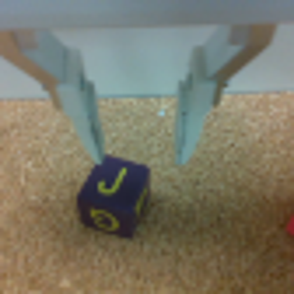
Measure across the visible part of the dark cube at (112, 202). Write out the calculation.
Real span ≈ 4.3 cm
Edges: (103, 230), (125, 164)
Span in the image = √((125 - 103)² + (230 - 164)²) = 70 px
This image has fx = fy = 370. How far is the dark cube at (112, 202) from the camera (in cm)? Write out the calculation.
Distance from the camera = focal length × real span / span in the image = 370 × 4.3 / 70 = 22.7 cm
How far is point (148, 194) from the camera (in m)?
0.247
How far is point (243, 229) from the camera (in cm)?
23.9
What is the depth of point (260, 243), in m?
0.232
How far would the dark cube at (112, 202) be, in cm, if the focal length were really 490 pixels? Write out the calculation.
Distance from the camera = focal length × real span / span in the image = 490 × 4.3 / 70 = 30.1 cm
